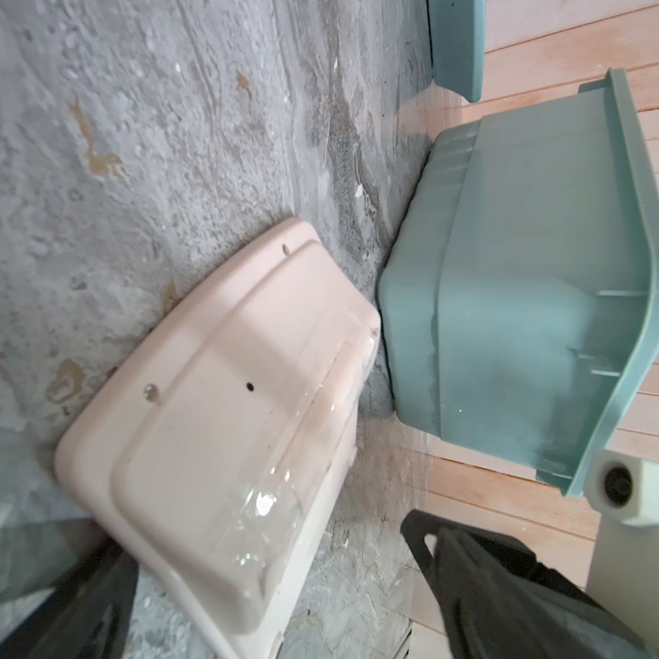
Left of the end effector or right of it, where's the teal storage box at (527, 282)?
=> right
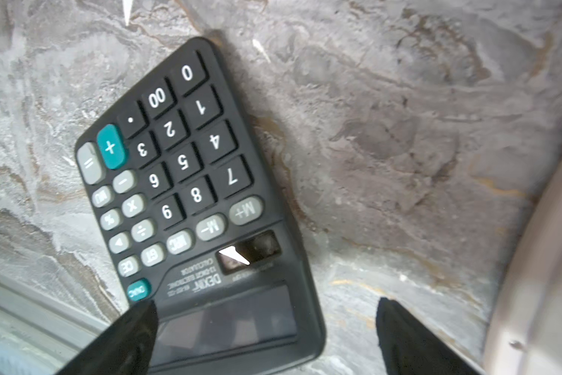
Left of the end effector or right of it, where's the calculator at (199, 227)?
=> left
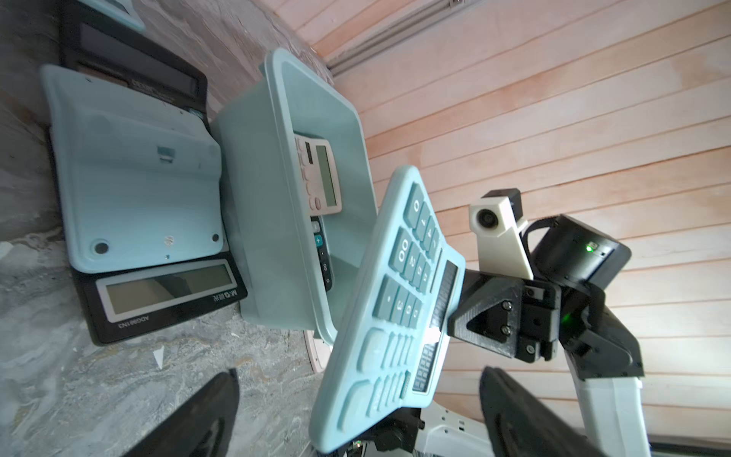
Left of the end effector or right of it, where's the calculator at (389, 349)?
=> right
